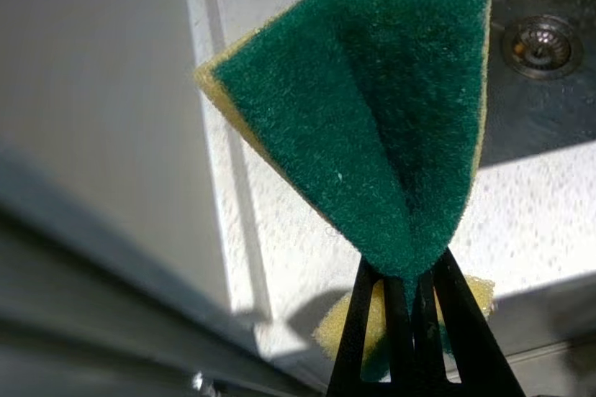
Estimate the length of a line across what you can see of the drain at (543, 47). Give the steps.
True size ≈ 11.6 cm
Edge pixels: (502, 47), (581, 47)
Apparent size = 581 - 502 = 79 px
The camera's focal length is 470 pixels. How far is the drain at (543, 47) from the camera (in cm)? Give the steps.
Distance = focal length * true size / apparent size = 470 * 11.6 / 79 = 69.0 cm
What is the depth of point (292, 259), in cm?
34.1
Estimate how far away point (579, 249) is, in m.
0.34
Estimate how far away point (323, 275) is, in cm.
33.6
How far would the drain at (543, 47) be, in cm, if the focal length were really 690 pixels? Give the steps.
Distance = focal length * true size / apparent size = 690 * 11.6 / 79 = 101.3 cm
